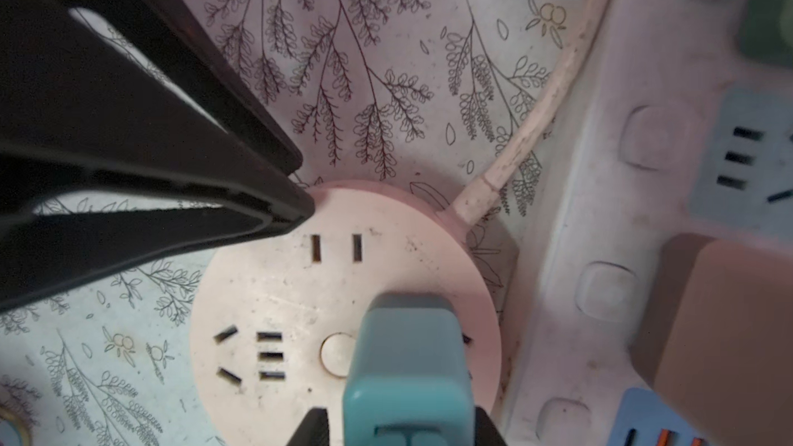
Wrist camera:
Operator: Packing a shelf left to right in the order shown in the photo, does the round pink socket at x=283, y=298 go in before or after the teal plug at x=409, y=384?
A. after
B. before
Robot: B.
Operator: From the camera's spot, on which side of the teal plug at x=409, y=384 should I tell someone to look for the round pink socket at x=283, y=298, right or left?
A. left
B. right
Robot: A.
